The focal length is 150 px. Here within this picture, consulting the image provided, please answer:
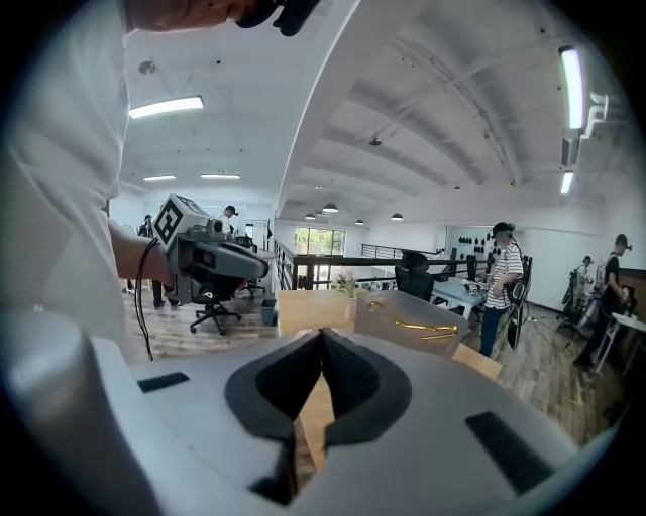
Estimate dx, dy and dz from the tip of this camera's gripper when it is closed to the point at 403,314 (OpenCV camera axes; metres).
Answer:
(0.367, 0.215, 0.512)

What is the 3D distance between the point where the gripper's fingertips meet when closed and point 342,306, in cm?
94.4

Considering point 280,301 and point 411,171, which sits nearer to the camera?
point 280,301

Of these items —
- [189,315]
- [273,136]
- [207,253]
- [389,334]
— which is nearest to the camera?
[207,253]

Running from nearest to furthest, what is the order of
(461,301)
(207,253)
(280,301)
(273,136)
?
(207,253)
(280,301)
(461,301)
(273,136)

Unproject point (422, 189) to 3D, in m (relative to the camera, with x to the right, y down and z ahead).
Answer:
(4.186, -2.804, 5.496)

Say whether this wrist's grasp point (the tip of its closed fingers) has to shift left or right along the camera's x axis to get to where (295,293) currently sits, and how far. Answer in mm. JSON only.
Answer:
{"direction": "left", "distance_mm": 215}

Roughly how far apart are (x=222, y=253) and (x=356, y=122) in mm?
3749

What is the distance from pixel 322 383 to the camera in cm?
41.6

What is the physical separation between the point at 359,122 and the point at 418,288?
3.353 metres

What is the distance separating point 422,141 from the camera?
8.775 ft

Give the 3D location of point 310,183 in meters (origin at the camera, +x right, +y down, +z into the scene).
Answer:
(-0.505, -2.772, 5.509)

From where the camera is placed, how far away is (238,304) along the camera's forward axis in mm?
2318

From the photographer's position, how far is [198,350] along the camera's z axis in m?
1.182

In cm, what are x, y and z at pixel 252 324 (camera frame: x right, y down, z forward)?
(-95.5, 92.3, 185.2)

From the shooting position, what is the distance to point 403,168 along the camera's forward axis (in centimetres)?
413.9

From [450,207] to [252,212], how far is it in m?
7.613

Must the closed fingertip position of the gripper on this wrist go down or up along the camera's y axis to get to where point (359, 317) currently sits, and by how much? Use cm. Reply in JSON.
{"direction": "down", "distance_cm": 18.5}

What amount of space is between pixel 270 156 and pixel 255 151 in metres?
0.427

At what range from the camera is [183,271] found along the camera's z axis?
6.36 inches

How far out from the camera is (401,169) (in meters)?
4.203

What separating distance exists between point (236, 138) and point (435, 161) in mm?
5348

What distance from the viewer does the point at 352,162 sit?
13.637 ft

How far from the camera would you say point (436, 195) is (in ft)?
17.003

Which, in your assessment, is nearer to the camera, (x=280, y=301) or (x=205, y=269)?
(x=205, y=269)

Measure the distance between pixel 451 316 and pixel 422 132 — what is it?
142.83 inches

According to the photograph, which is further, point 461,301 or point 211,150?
point 211,150
